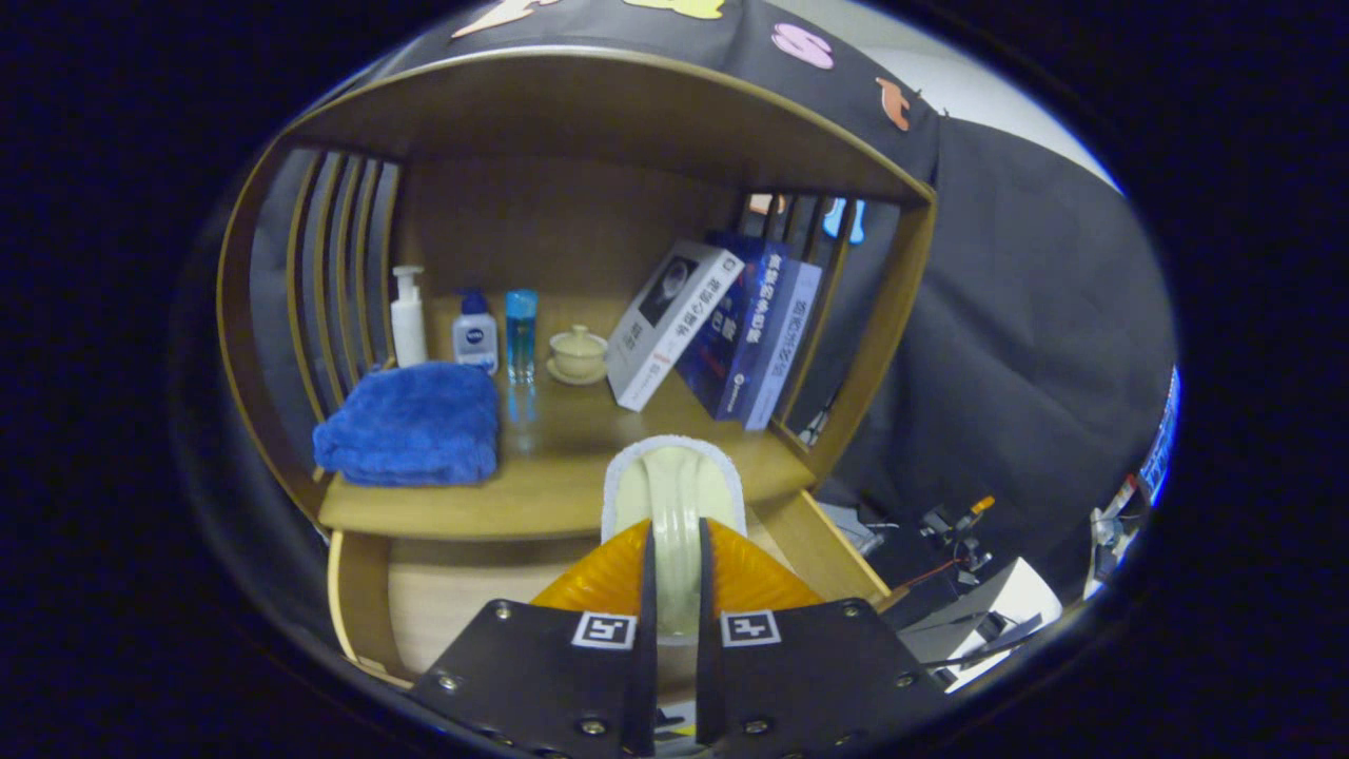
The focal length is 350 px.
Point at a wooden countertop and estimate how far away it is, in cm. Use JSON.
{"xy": [547, 494], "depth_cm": 27.5}
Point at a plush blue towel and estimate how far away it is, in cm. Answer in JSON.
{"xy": [411, 426], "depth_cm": 22.4}
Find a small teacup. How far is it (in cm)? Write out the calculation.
Position in the image: (579, 352)
Endpoints: (552, 354), (604, 354)
Span in the image = 604 - 552 = 52 px
Physical span ~ 6.7 cm
Distance from the camera = focal length * physical span / span in the image = 350 * 6.7 / 52 = 45.1 cm
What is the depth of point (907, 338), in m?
0.844
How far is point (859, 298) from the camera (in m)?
0.800
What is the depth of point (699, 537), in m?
0.125
